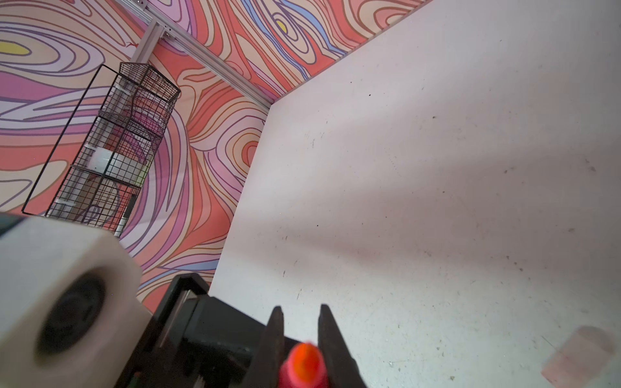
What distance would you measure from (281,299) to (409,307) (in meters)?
0.222

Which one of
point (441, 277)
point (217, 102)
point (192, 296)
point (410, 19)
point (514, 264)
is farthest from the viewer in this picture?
point (217, 102)

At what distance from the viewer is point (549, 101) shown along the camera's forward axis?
20.2 cm

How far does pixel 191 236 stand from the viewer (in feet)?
2.202

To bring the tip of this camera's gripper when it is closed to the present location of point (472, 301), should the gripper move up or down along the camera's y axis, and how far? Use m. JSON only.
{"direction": "down", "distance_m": 0.041}

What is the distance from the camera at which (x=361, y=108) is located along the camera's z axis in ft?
1.320

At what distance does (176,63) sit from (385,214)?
712 mm

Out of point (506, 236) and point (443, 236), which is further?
point (443, 236)

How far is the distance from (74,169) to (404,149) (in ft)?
2.240

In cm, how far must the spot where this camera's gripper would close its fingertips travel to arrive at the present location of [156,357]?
6.9

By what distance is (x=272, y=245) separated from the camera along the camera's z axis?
462mm

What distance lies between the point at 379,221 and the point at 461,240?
9.4 cm

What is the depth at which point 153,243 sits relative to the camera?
0.613 meters

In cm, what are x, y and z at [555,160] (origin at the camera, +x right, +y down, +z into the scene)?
(22.1, -2.6, 18.6)

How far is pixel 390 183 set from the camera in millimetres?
300

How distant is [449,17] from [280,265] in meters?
0.466

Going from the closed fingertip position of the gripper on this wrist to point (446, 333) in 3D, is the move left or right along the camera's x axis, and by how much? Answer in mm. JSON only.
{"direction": "right", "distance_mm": 139}

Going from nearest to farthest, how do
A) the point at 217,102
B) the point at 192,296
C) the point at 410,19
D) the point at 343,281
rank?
the point at 192,296 → the point at 343,281 → the point at 410,19 → the point at 217,102

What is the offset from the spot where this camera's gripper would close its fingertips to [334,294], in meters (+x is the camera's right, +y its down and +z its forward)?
(0.053, 0.084, 0.212)

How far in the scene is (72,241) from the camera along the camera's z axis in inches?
2.13

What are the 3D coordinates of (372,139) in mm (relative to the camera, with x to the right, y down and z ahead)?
(122, -81, 354)

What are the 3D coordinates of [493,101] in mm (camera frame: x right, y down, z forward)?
(215, -94, 238)

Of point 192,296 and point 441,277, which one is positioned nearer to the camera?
point 192,296

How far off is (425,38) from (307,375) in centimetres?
44.3

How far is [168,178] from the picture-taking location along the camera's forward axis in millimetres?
635

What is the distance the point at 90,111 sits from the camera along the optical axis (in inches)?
20.72

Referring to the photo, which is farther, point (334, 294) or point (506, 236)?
point (334, 294)
